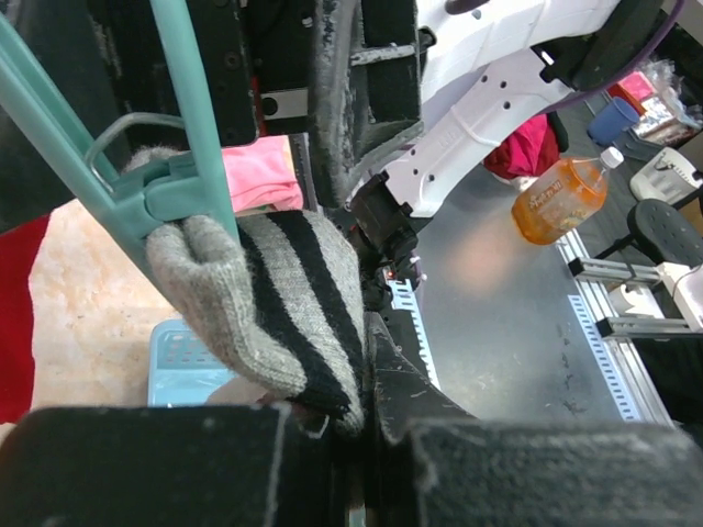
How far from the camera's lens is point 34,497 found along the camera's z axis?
31 mm

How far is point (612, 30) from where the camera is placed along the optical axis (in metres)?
0.36

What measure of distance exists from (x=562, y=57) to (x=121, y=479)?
1.507 ft

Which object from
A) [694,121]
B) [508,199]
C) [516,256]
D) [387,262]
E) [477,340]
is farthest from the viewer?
[694,121]

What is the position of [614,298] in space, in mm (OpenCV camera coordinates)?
(504, 66, 897)

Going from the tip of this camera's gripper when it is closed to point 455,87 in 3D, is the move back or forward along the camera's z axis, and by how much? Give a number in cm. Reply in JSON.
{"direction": "forward", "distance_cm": 29.4}

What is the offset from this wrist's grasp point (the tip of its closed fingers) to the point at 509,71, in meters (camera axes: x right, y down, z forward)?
(0.143, -0.195, 0.282)

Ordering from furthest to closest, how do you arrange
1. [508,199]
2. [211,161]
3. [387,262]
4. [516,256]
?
[508,199], [516,256], [387,262], [211,161]

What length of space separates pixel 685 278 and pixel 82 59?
112.8 cm

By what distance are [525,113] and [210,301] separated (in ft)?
1.40

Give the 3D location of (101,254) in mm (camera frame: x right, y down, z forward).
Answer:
(-264, -10, 501)

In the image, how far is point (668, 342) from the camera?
952 millimetres

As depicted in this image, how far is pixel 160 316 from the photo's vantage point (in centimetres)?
49.5

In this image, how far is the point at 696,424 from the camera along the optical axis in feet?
3.06

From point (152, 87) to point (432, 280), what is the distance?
600 mm

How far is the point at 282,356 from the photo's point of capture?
0.08 meters

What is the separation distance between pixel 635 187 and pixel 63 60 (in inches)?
145.98

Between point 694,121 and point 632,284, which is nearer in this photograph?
point 632,284

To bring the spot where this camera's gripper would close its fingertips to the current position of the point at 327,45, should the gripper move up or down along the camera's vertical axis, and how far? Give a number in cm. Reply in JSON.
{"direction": "up", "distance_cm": 6.2}

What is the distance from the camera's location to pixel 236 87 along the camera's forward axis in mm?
152

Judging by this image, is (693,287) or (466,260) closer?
(466,260)

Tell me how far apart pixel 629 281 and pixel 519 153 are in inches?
13.50

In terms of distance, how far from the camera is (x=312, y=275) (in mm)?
98

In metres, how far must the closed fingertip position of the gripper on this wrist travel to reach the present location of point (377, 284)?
0.48

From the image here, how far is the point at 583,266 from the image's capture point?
87.4cm

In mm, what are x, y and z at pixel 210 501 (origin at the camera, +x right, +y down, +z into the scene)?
(-9, 15, 30)

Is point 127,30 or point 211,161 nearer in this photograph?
point 211,161
